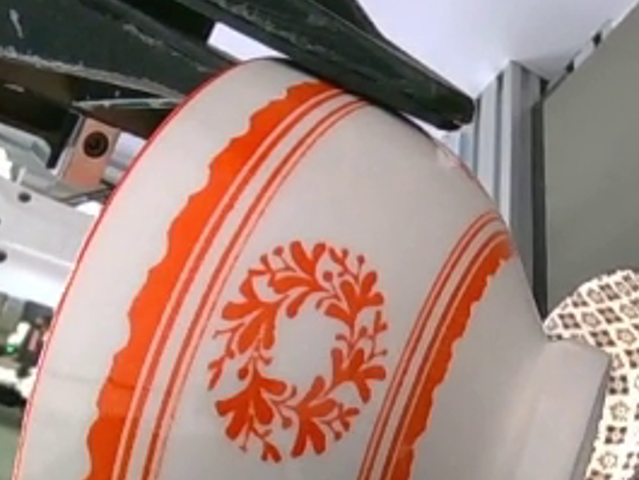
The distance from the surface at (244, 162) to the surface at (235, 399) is 3 centimetres.
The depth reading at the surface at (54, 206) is 52 centimetres.
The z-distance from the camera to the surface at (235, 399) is 11 centimetres.
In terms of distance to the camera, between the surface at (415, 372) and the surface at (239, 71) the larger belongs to the surface at (239, 71).
